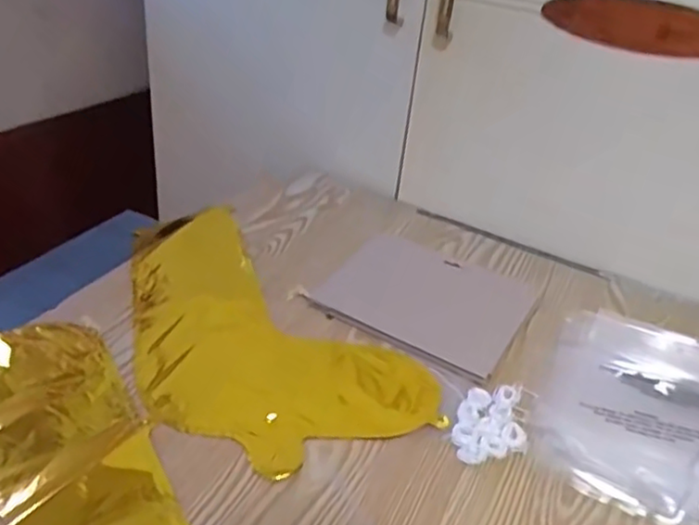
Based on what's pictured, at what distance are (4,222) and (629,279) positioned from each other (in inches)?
31.38

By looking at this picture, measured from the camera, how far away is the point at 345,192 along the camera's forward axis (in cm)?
86.8

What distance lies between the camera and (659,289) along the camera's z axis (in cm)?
74.0

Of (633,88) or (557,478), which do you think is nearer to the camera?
(557,478)

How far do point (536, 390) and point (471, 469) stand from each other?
0.124 meters

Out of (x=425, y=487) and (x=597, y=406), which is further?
(x=597, y=406)

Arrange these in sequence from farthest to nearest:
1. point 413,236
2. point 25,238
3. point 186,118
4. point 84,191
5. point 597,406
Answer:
point 186,118 > point 84,191 > point 25,238 > point 413,236 > point 597,406

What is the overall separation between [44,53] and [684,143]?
0.992 meters

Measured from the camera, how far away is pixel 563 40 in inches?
27.69

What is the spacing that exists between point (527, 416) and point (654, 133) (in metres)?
0.349

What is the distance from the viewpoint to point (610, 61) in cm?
68.6

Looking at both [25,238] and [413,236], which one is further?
[25,238]

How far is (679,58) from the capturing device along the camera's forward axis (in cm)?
65.7

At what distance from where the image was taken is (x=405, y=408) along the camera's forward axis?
54.7 centimetres

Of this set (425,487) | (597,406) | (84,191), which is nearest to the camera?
(425,487)

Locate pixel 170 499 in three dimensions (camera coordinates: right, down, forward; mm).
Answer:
(-126, 166, 456)

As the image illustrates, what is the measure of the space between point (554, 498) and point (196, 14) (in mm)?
998

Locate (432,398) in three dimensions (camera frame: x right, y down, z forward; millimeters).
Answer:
(71, 117, 559)

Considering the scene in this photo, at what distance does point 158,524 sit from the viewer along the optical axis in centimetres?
43.4

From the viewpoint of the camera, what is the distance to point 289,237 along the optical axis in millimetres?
777

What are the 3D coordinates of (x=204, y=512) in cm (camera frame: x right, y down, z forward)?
(-10.0, 17.3, 45.0)

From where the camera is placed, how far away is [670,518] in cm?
48.3

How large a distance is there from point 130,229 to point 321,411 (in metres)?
0.394
